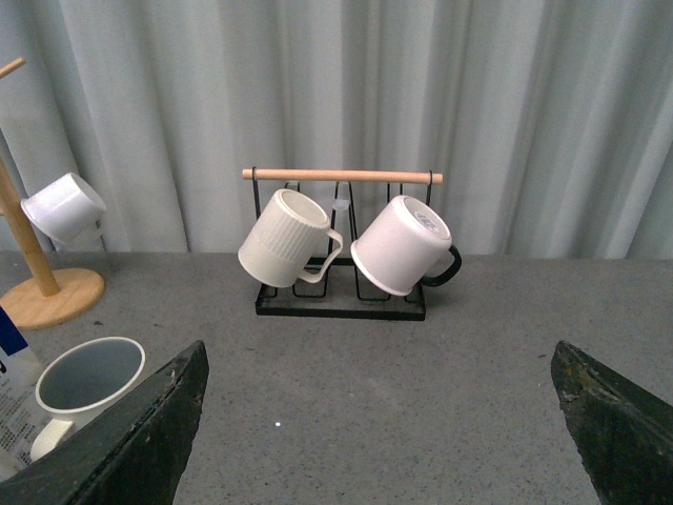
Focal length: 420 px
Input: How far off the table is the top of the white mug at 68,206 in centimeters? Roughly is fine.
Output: 17 centimetres
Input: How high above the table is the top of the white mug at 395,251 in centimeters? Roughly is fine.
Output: 16 centimetres
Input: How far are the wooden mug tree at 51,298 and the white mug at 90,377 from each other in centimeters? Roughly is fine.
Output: 27 centimetres
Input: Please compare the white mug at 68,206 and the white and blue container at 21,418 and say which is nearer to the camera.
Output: the white and blue container
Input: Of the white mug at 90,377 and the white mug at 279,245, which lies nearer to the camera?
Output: the white mug at 90,377
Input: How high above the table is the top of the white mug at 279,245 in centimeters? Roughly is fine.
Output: 16 centimetres
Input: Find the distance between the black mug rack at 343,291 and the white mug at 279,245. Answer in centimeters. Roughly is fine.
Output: 15 centimetres
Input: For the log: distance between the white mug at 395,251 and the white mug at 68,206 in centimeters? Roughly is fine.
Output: 40 centimetres
